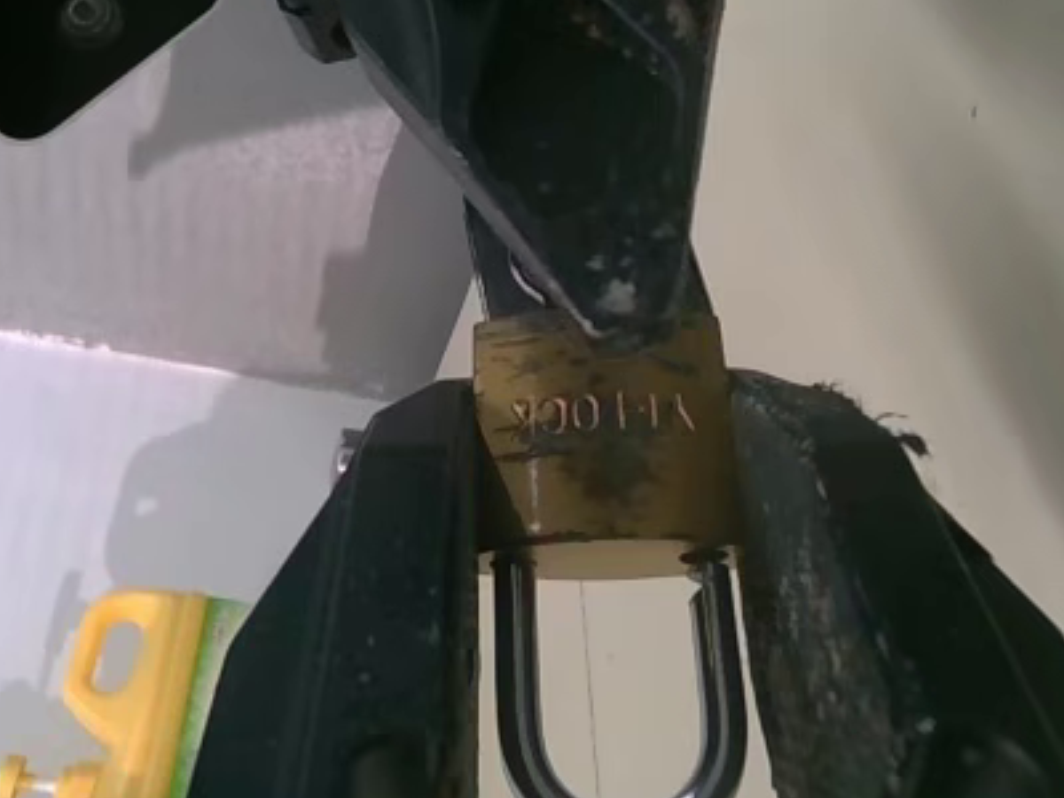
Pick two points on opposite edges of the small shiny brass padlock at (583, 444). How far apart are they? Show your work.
Physical size: about 2.0 cm
Endpoints: (490, 448), (732, 440)
Size in pixels = sqrt((732 - 490)^2 + (448 - 440)^2) = 242 px
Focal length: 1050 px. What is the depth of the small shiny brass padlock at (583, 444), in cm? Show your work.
Distance from the camera = focal length * physical size / size in pixels = 1050 * 2.0 / 242 = 8.7 cm
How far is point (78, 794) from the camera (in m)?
0.53
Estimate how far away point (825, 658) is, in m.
0.07
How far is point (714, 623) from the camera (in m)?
0.09
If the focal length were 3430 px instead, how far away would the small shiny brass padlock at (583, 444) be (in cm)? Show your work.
Distance from the camera = focal length * physical size / size in pixels = 3430 * 2.0 / 242 = 28.3 cm
